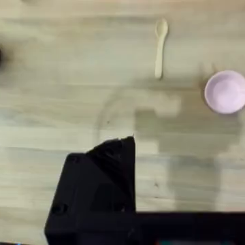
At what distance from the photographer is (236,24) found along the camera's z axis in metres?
0.448

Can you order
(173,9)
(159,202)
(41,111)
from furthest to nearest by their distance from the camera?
(41,111), (159,202), (173,9)

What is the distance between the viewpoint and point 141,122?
49.3 cm

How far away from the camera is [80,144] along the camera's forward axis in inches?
20.49

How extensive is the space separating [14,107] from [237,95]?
0.453 metres

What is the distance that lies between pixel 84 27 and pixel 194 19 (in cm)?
21.5

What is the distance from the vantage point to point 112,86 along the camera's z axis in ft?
1.637

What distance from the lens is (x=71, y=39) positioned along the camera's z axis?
1.668ft

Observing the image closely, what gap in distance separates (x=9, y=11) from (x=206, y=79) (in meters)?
0.426

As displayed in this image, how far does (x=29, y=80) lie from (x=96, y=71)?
14.6cm

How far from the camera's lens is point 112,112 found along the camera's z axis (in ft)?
1.650

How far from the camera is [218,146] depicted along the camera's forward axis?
46.8 centimetres

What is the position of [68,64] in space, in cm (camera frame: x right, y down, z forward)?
(-10.9, -11.8, 51.3)

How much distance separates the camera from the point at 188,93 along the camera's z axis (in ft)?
1.547

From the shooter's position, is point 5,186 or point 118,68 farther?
point 5,186

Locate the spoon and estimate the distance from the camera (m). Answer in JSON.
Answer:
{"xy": [159, 47], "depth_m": 0.476}

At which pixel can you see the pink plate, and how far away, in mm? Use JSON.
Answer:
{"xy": [226, 92], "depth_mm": 453}

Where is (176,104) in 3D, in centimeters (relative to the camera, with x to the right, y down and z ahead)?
(10.6, -3.5, 47.7)

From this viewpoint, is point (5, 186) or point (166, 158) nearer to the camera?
point (166, 158)
